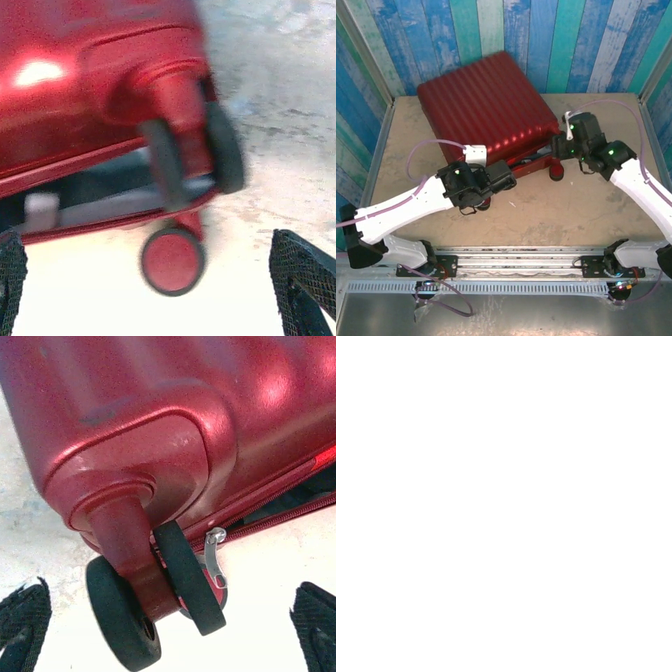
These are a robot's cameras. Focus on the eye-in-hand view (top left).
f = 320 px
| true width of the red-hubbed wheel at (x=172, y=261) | 5.5 centimeters |
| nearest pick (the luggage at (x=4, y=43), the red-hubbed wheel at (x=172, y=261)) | the luggage |
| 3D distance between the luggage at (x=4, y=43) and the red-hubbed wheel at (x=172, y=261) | 20.8 centimeters |
